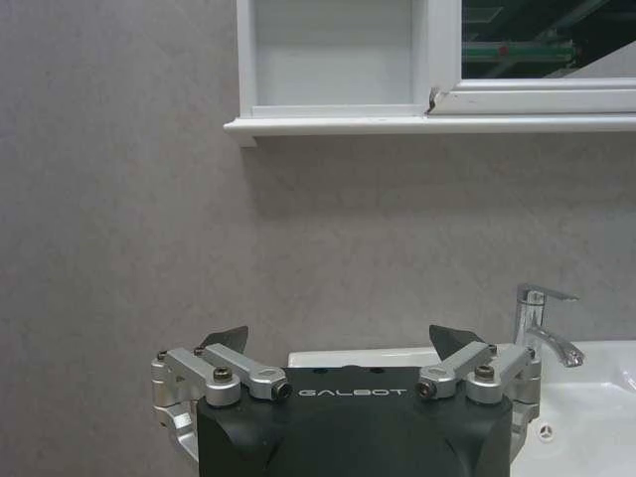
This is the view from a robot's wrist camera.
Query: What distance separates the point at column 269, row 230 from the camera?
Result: 69.3 centimetres.
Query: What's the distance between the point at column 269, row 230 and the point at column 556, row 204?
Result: 52.0 centimetres.
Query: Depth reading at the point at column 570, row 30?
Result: 62.9 centimetres.
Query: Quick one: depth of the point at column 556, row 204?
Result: 70.5 centimetres.
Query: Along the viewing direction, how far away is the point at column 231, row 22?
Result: 69.0 centimetres.
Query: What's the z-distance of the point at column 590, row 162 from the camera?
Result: 70.2 centimetres.
